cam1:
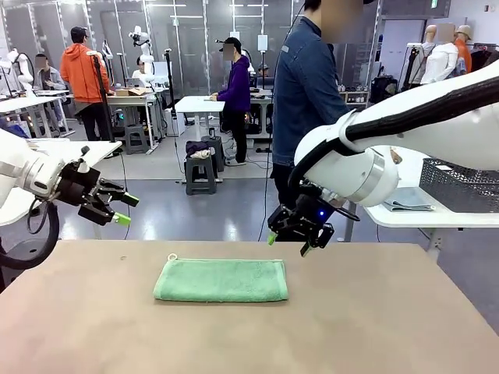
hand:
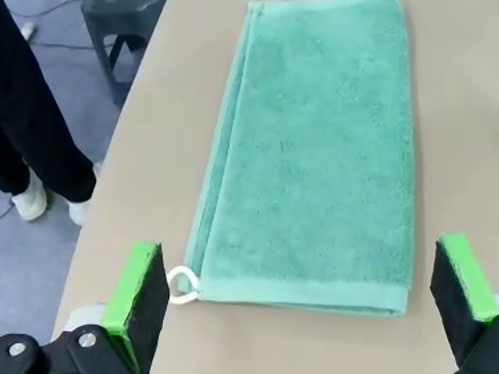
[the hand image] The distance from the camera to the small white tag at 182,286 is 363 mm.
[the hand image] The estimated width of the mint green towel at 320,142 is 183 mm.
